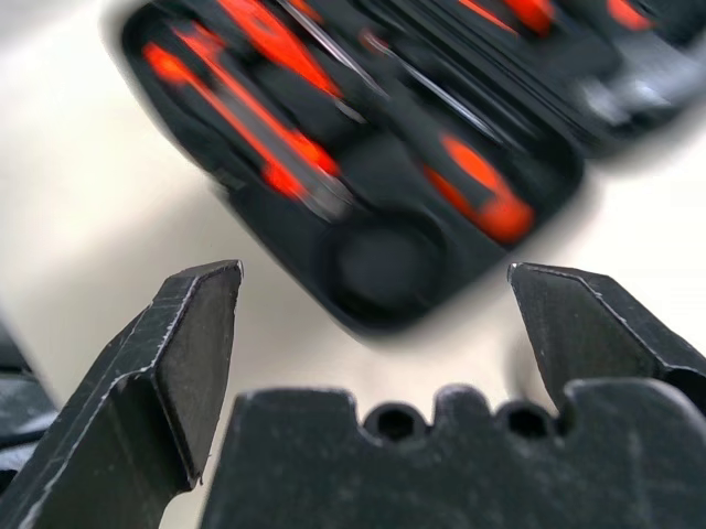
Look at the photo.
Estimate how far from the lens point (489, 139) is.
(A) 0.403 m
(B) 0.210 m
(B)
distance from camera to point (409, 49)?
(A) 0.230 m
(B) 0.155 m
(A)
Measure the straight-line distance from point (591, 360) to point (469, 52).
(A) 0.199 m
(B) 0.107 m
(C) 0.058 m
(A)
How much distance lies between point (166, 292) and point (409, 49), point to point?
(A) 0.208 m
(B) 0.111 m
(A)
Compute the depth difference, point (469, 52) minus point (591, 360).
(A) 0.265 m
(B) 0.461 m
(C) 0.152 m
(C)
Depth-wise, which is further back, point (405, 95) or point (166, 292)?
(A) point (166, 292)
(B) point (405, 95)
(B)
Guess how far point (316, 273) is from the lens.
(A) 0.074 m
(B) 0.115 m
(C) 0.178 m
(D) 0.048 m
(C)
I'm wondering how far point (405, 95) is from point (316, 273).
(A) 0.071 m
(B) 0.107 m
(B)
